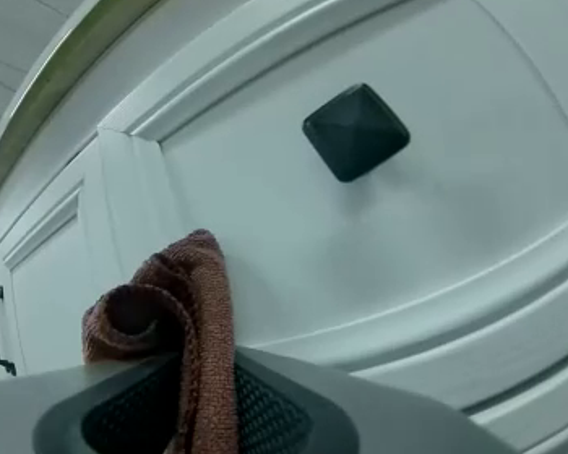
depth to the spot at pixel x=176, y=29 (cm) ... 13.8
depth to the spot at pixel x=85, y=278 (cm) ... 14.5
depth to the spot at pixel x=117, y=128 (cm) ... 13.4
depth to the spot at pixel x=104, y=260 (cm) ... 13.3
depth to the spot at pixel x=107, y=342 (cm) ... 7.0
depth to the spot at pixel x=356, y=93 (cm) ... 8.9
